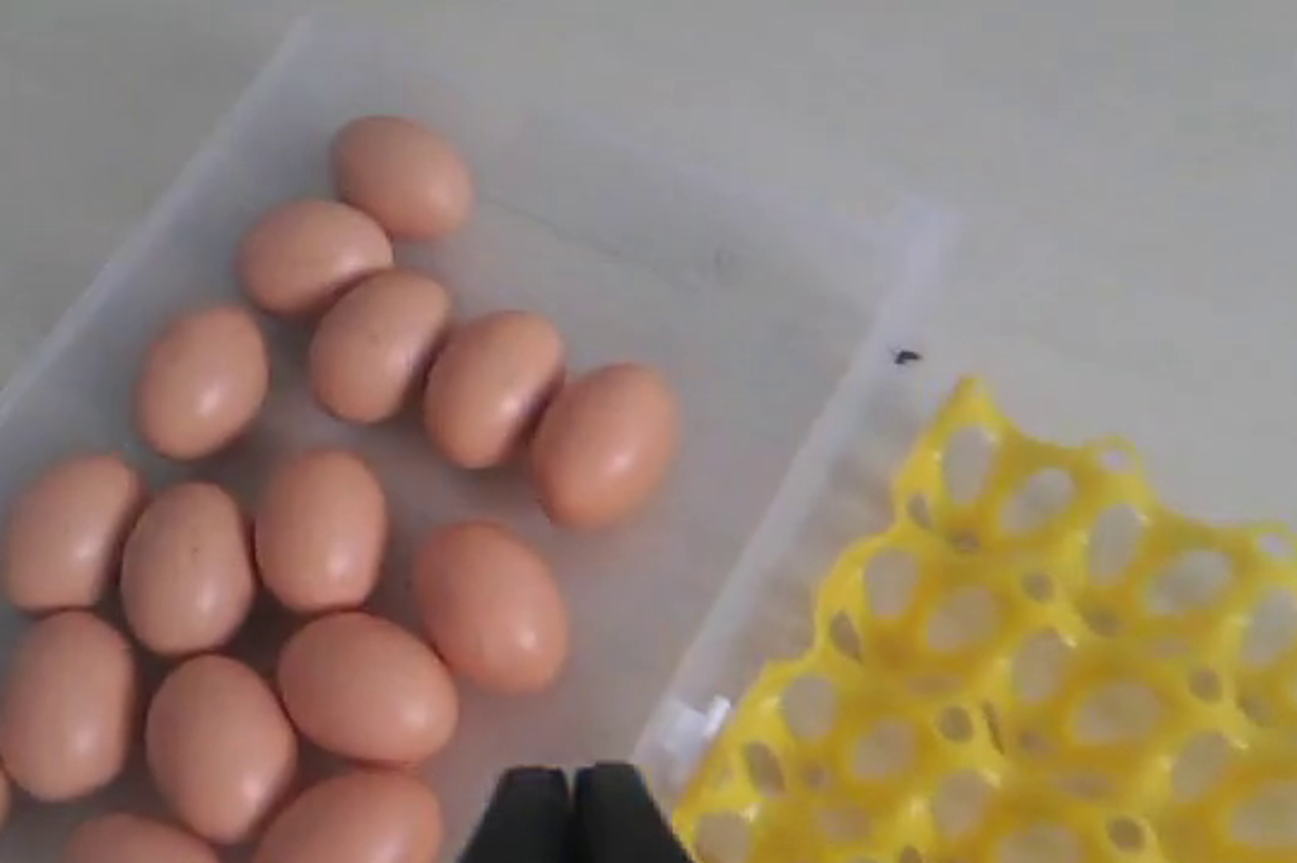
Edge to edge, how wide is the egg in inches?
The egg: about 1.7 inches.
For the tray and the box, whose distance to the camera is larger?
It's the box.
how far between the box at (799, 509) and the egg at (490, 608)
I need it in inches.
Somewhere around 4.7 inches.
